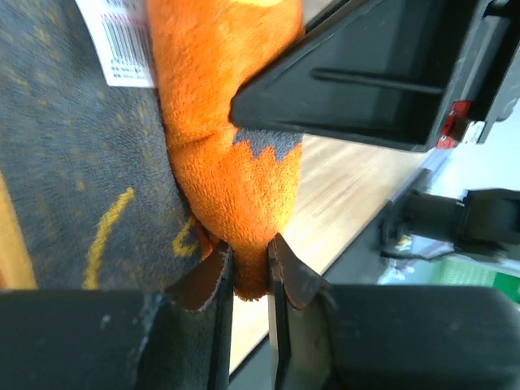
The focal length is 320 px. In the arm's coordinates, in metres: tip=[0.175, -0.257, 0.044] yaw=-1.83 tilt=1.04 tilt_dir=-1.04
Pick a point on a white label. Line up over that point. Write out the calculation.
White label: at (118, 28)
Going straight down, the gripper lands at: (200, 221)
Error right in the image ≈ -0.043 m
Error up in the image ≈ 0.085 m
Image right, in the arm's axes = (cos(yaw), sin(yaw)) = (cos(-1.83), sin(-1.83)) = (-0.256, -0.967)
Image up, in the arm's axes = (-sin(yaw), cos(yaw)) = (0.967, -0.256)
Move = error right × image right + error up × image up = -0.043 × (-0.256, -0.967) + 0.085 × (0.967, -0.256) = (0.093, 0.020) m
New position = tip + move = (0.175, -0.257) + (0.093, 0.020) = (0.268, -0.237) m
Distance to move = √(0.093² + 0.020²) = 0.095 m
Already lined up (within 0.02 m)? 0.095 ≥ 0.02, so no
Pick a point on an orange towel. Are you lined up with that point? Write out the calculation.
Orange towel: at (236, 174)
Going straight down, the gripper lands at: (200, 221)
Error right in the image ≈ -0.016 m (measured in the arm's xy plane; from this camera angle, the point appears right of the landing spot)
Error up in the image ≈ 0.031 m
Image right, in the arm's axes = (cos(yaw), sin(yaw)) = (cos(-1.83), sin(-1.83)) = (-0.256, -0.967)
Image up, in the arm's axes = (-sin(yaw), cos(yaw)) = (0.967, -0.256)
Move = error right × image right + error up × image up = -0.016 × (-0.256, -0.967) + 0.031 × (0.967, -0.256) = (0.034, 0.008) m
New position = tip + move = (0.175, -0.257) + (0.034, 0.008) = (0.209, -0.249) m
Distance to move = √(0.034² + 0.008²) = 0.035 m
Lined up (within 0.02 m)? 0.035 ≥ 0.02, so no
